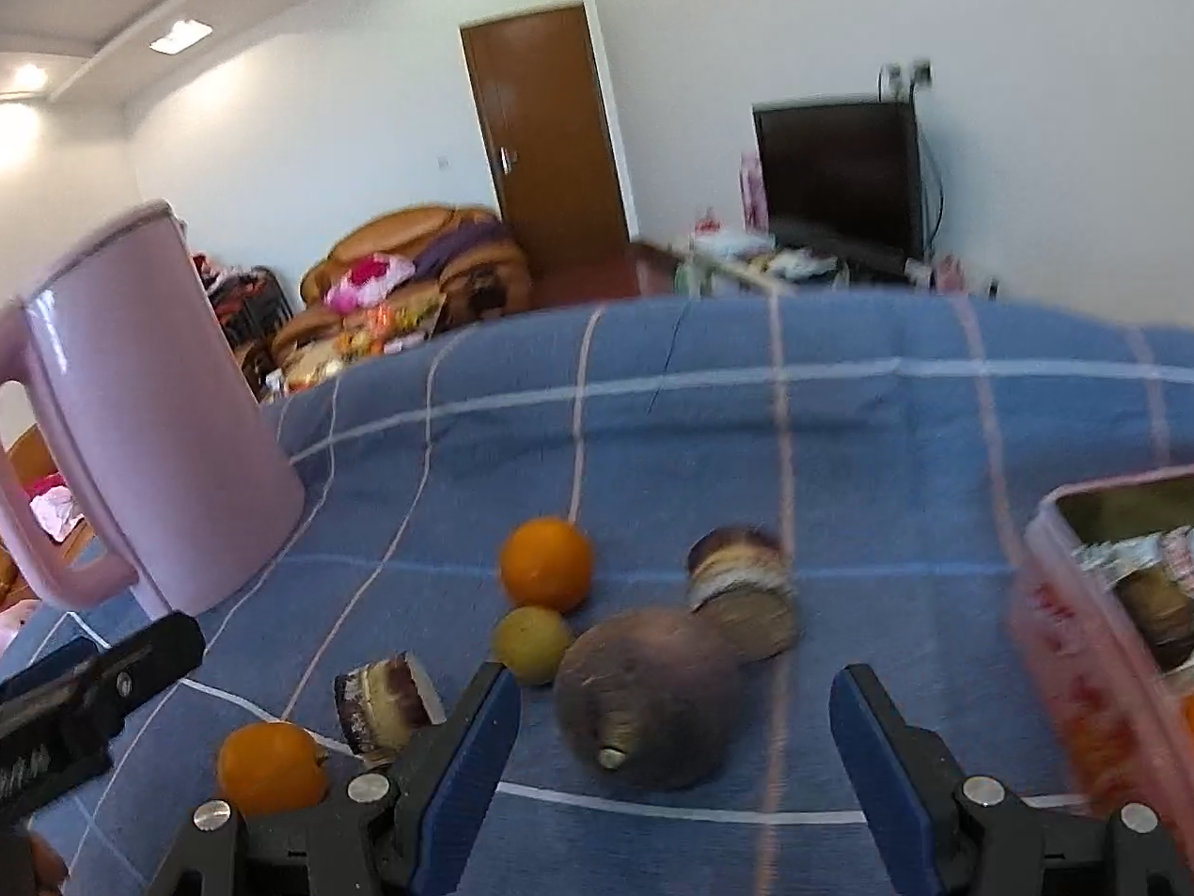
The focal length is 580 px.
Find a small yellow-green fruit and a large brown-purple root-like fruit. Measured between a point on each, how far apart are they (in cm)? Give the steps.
Small yellow-green fruit: pixel (531, 639), depth ≈ 17.6 cm
Large brown-purple root-like fruit: pixel (651, 682), depth ≈ 13.1 cm
Difference across the image ≈ 3.9 cm
Depth difference = 17.6 - 13.1 = 4.5 cm
Total distance = sqrt(difference across the image^2 + depth difference^2) = sqrt(3.9^2 + 4.5^2) = 6.0 cm
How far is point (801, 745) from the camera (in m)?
0.152
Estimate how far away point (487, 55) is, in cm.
286.8
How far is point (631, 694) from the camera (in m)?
0.130
